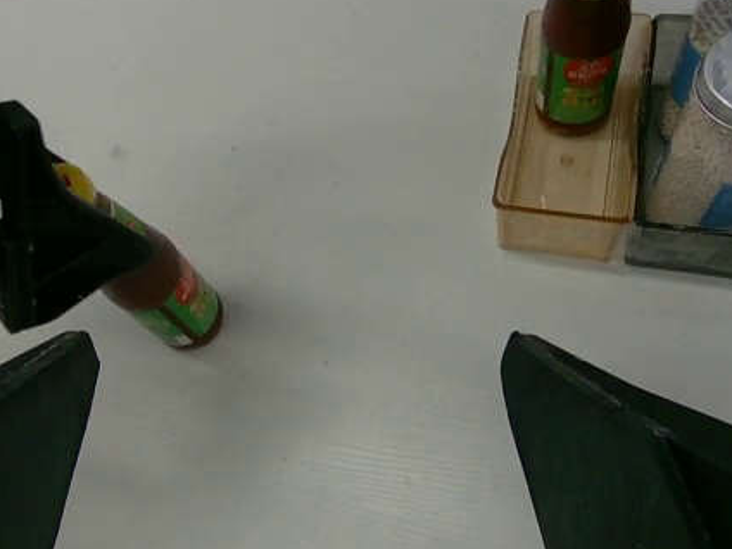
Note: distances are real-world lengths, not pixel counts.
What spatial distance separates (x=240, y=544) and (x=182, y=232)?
0.236 metres

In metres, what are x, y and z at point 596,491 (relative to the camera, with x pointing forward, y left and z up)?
(0.104, -0.033, -0.032)

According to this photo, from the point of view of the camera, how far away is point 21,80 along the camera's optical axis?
2.056 feet

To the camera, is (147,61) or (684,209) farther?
(147,61)

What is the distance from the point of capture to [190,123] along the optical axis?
0.569 metres

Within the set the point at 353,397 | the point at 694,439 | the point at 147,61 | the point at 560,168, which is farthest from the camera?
the point at 147,61

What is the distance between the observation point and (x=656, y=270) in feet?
1.498

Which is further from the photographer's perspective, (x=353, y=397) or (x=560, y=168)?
(x=560, y=168)

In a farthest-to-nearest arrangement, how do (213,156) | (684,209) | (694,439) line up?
1. (213,156)
2. (684,209)
3. (694,439)

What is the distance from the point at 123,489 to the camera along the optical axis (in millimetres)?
450

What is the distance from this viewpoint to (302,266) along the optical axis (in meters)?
0.497

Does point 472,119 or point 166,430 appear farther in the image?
point 472,119

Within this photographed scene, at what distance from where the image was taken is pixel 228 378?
471 mm

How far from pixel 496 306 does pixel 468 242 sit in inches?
2.00

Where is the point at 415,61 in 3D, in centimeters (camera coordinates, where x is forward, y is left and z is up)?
(55.8, -4.0, 17.5)

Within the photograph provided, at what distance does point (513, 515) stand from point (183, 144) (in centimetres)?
37.8

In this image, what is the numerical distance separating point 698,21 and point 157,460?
431 millimetres

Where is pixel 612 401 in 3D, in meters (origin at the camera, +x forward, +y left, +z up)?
(0.102, -0.035, -0.018)

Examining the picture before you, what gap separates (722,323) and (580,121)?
0.526 ft

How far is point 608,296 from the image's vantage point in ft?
1.493

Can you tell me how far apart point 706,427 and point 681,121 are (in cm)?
31.9

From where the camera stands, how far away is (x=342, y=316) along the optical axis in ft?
1.564

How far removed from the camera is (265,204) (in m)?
0.524
